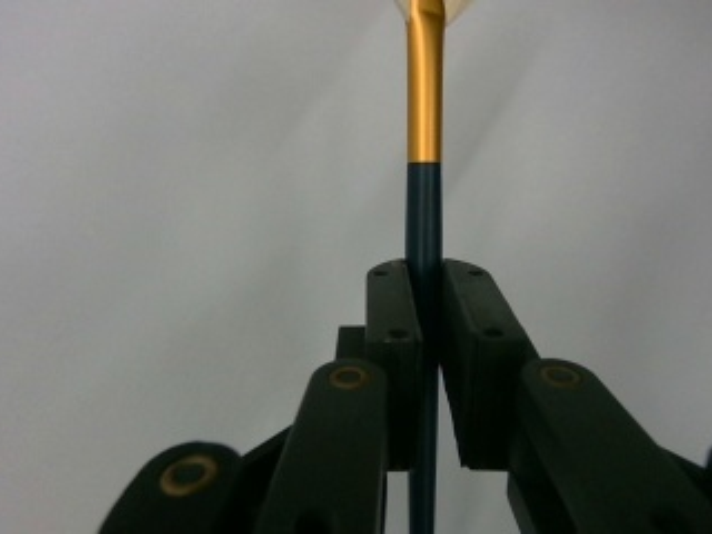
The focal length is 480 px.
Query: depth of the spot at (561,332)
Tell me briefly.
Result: Roughly 15.8 cm.
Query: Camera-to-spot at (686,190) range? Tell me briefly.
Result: 16.2 cm or so.
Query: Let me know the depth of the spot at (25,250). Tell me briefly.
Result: Around 17.1 cm.
